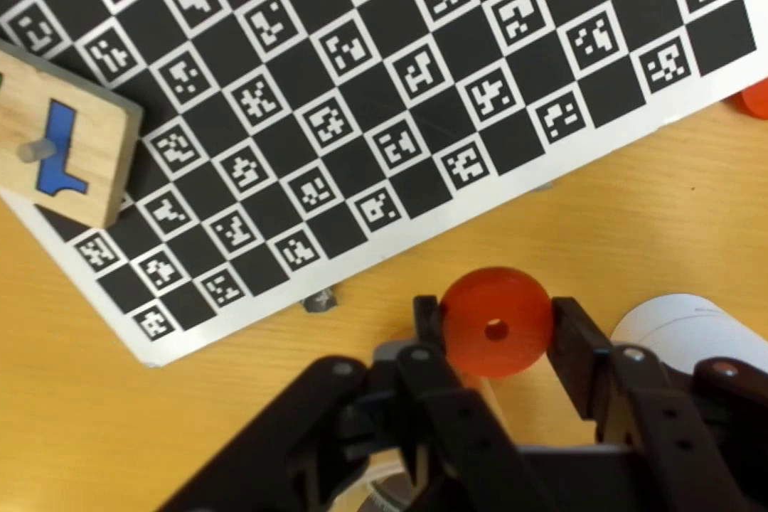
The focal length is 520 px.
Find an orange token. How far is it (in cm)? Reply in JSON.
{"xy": [496, 303], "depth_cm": 15.5}
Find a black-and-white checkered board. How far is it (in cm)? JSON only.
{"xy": [357, 118], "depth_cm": 20.2}
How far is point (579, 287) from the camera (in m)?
0.255
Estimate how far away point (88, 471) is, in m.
0.313
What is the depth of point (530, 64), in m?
0.192
